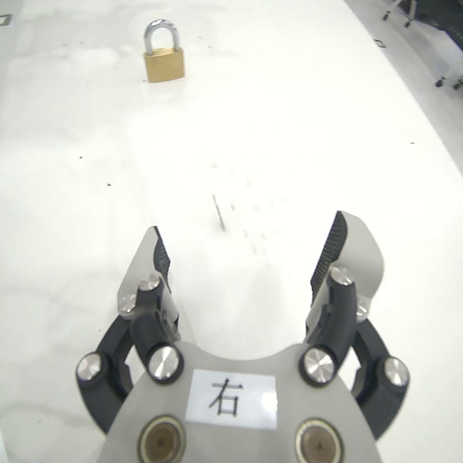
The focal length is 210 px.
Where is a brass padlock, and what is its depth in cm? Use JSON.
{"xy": [164, 63], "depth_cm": 24.1}
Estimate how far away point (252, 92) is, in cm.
26.6
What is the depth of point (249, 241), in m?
0.20
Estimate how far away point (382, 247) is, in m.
0.22
